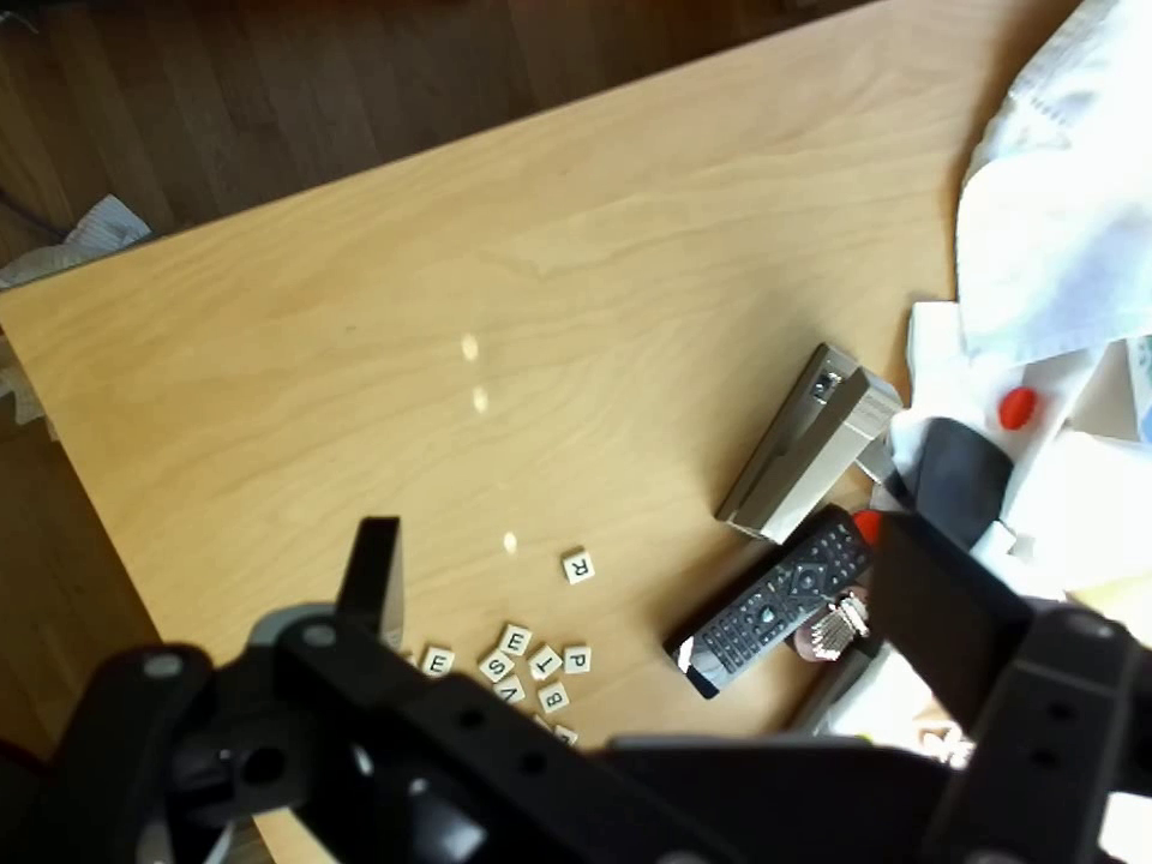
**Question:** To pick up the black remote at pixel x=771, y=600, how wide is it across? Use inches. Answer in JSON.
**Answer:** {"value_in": 2.1}

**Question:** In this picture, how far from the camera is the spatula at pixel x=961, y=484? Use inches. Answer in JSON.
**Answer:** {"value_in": 26.4}

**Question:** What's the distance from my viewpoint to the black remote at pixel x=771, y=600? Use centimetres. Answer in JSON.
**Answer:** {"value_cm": 61.2}

